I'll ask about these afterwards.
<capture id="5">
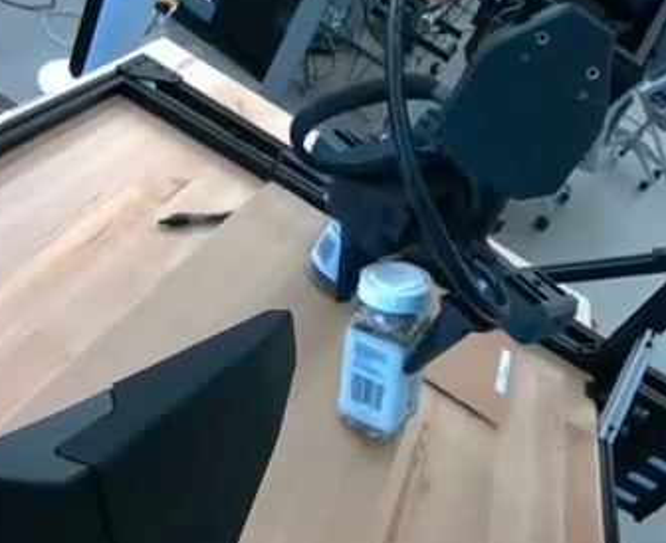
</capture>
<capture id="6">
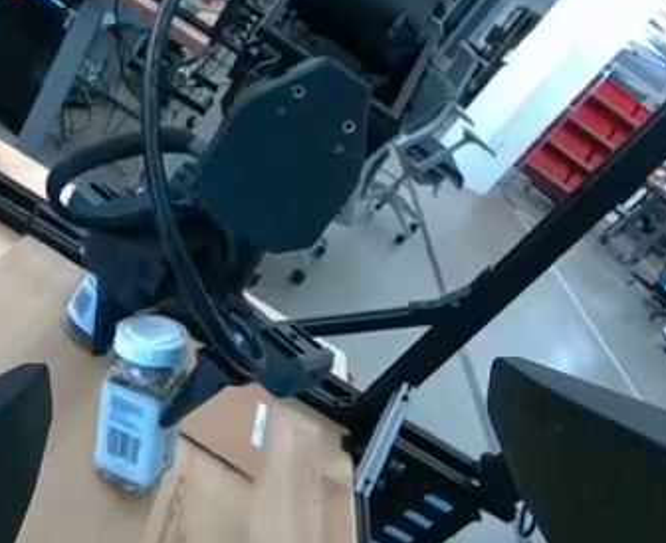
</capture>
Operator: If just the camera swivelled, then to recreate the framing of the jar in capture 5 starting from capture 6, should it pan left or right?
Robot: Left
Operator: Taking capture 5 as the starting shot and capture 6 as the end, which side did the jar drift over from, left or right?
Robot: Right
